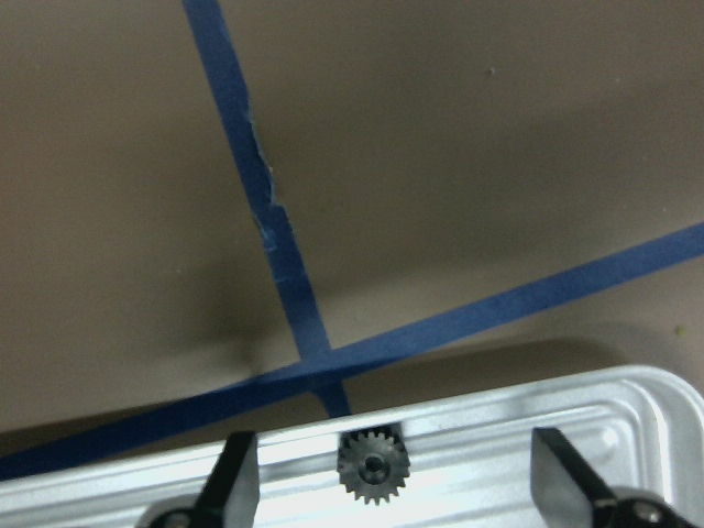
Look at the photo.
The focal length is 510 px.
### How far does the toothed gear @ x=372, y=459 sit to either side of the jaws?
0.6 centimeters left

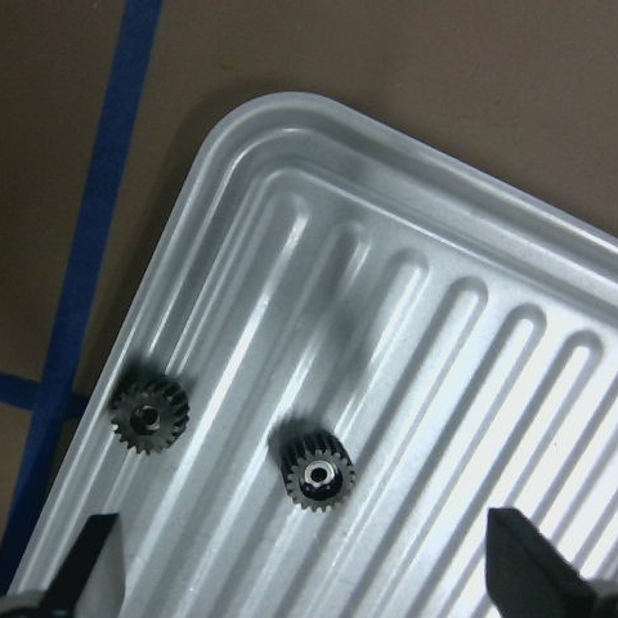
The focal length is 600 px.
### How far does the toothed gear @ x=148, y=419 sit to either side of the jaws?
4.4 centimeters left

